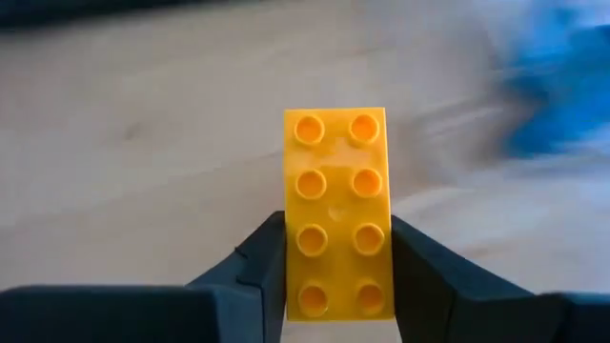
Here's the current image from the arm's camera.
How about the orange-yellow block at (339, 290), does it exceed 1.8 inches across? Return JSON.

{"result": false}

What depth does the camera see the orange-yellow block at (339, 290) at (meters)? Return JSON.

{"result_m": 0.086}

